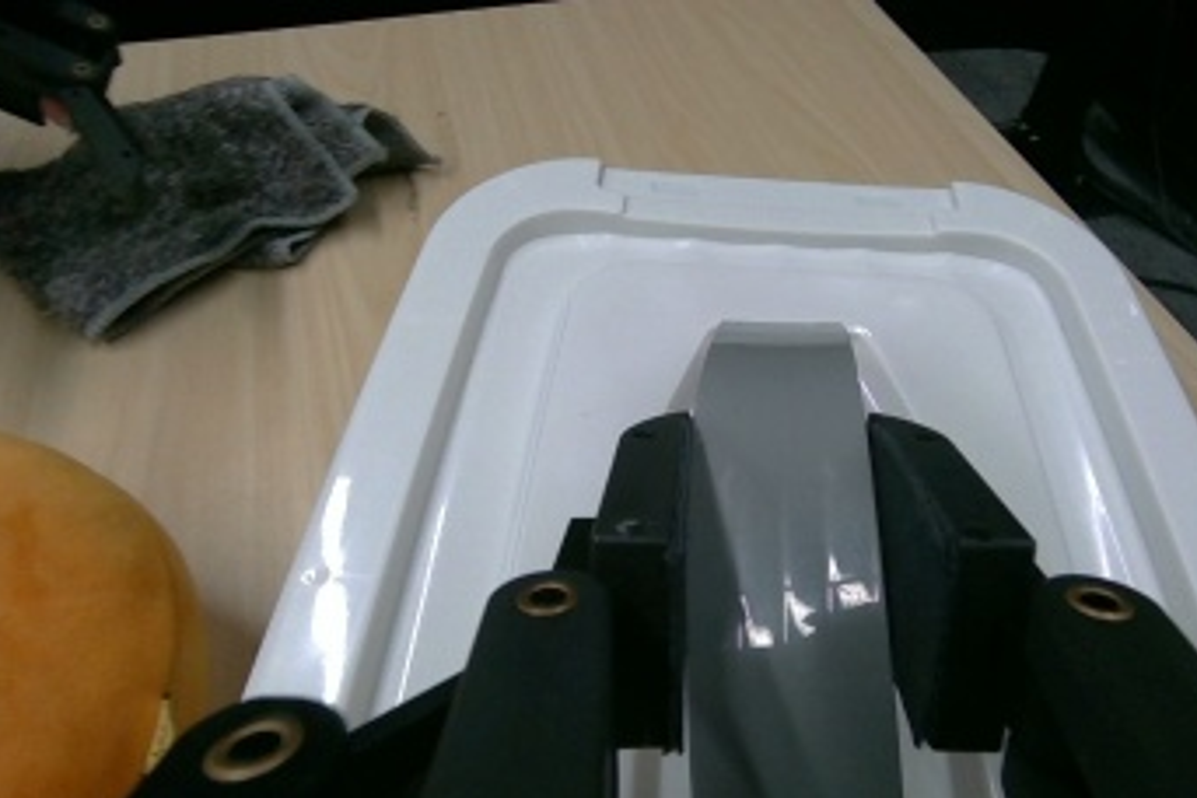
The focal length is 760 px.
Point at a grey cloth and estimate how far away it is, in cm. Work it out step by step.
Position in the image: (257, 152)
Opposite edges: (165, 98), (234, 262)
Span in the image = sqrt((234 - 165)^2 + (262 - 98)^2) = 178 px
Real span: about 7.7 cm
Depth = focal length * real span / span in the image = 760 * 7.7 / 178 = 32.9 cm
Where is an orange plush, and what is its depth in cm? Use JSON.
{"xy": [82, 631], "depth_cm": 17.8}
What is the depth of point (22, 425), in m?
0.295
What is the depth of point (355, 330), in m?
0.334
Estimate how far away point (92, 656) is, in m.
0.177
